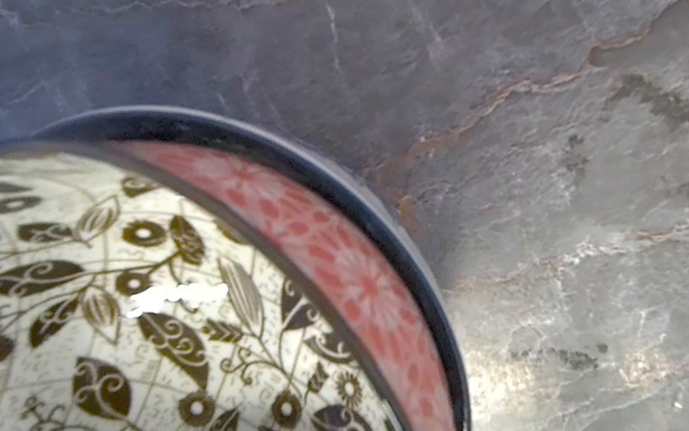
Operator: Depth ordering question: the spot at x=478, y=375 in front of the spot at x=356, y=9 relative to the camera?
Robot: No.
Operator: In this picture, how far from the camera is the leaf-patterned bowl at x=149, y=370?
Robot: 6 inches.
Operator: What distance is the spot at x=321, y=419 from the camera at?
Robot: 6 inches.
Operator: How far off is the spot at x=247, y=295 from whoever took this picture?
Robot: 6 inches.
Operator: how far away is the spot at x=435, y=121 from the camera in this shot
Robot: 6 inches.
